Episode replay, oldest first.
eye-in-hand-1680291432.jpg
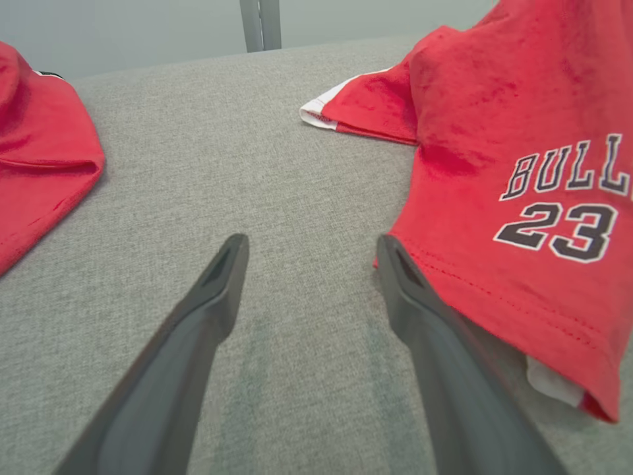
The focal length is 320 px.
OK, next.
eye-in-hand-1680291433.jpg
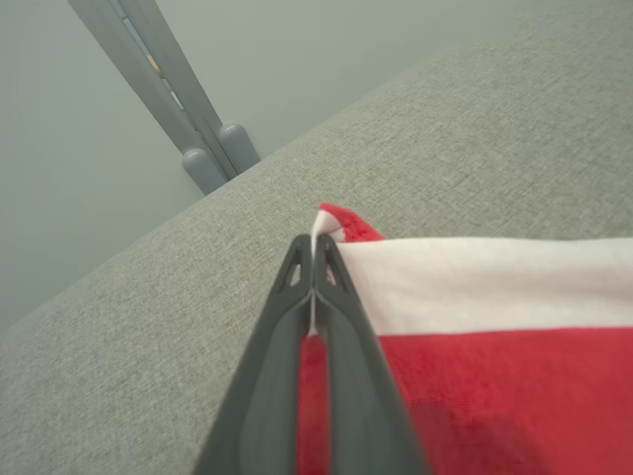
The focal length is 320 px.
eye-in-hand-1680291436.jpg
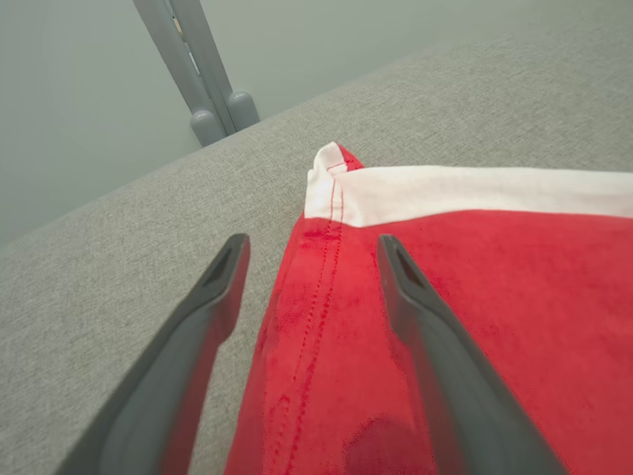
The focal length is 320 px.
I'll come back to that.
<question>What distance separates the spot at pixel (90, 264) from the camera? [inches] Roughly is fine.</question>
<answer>Roughly 7 in.</answer>
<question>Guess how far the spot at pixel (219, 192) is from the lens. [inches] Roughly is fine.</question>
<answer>The camera is 8 in from the spot at pixel (219, 192).</answer>
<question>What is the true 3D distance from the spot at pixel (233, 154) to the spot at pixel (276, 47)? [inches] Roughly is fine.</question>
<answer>Close to 13 in.</answer>
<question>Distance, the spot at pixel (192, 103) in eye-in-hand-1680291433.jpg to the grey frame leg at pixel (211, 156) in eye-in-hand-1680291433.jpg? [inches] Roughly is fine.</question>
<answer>3 in</answer>
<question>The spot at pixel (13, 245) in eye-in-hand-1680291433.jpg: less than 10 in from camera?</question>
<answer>No</answer>
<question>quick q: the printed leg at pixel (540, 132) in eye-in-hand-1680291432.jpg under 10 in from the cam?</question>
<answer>Yes</answer>
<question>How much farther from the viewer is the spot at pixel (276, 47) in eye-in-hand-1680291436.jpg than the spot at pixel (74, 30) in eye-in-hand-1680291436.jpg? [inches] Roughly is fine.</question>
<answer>5 in farther.</answer>
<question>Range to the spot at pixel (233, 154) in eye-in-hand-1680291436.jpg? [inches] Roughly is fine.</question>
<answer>It's about 9 in away.</answer>
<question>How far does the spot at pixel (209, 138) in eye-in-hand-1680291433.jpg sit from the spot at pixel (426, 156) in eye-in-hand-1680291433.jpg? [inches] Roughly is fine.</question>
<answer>~14 in</answer>
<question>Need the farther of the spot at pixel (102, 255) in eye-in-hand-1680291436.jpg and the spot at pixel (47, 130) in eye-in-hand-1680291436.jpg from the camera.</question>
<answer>The spot at pixel (47, 130) in eye-in-hand-1680291436.jpg sits farther back.</answer>
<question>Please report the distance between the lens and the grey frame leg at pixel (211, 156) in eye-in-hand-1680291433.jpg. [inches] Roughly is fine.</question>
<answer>The depth is 18 in.</answer>
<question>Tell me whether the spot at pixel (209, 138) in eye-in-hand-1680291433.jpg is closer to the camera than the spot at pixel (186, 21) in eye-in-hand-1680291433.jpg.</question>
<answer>No</answer>
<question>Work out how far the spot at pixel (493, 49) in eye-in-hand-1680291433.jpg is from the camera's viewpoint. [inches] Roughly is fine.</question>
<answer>Depth: 9 in.</answer>
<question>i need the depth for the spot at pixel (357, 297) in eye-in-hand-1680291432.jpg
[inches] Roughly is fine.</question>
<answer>I'd estimate 6 in.</answer>
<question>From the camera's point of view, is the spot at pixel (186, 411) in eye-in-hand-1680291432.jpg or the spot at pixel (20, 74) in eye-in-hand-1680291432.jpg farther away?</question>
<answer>The spot at pixel (20, 74) in eye-in-hand-1680291432.jpg is the farther one.</answer>
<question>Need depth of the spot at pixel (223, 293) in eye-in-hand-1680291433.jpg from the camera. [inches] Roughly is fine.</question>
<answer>It's 6 in away.</answer>
